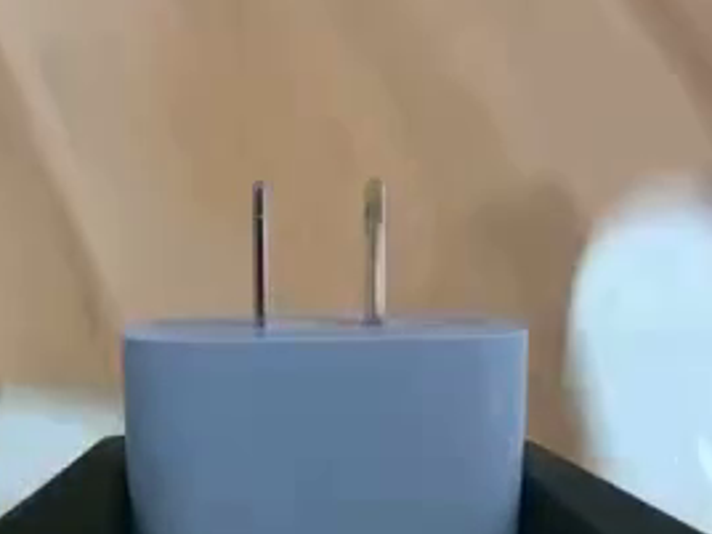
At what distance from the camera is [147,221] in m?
0.27

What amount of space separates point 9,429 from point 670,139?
0.678ft

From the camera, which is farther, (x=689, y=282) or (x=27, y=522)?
(x=689, y=282)

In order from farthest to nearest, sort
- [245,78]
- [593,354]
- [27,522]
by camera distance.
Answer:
[245,78], [593,354], [27,522]

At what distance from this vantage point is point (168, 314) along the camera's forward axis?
0.26 meters

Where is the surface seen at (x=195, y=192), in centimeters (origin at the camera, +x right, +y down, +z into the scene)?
(-5.0, -2.3, 26.8)

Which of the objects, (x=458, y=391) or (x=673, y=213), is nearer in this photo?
(x=458, y=391)

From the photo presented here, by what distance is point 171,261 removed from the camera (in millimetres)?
263

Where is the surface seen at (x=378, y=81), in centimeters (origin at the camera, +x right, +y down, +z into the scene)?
(0.6, -5.6, 27.0)

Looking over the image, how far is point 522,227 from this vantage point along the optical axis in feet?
0.84

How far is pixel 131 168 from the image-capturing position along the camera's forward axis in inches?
10.70

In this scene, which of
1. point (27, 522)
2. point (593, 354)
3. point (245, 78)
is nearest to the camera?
point (27, 522)

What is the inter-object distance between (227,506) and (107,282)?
0.627ft

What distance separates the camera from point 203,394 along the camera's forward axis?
85mm

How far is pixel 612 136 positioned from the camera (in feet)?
0.85

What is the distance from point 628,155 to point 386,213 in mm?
69

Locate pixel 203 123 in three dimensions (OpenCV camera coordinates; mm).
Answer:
(-49, -45, 273)

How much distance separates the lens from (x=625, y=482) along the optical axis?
0.23m

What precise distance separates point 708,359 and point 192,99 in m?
0.17

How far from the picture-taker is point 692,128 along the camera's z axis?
257 millimetres

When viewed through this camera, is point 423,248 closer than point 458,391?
No

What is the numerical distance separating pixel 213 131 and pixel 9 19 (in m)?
0.09
